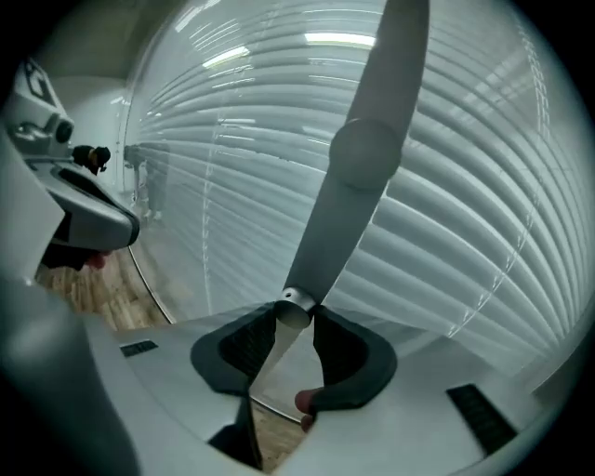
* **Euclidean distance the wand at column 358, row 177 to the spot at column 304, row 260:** 2.5 inches
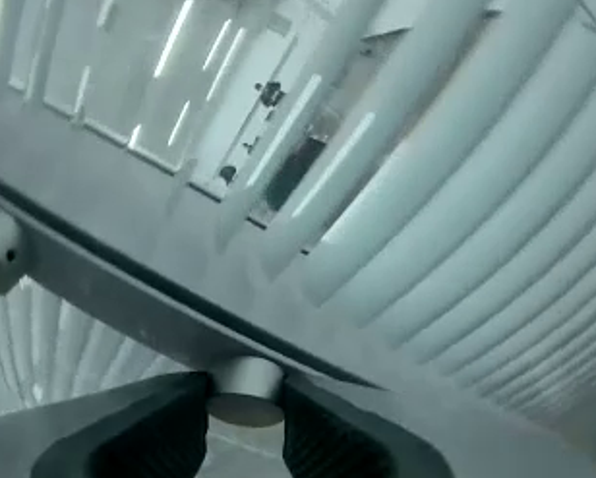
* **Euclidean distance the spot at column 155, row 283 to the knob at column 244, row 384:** 1.9 inches
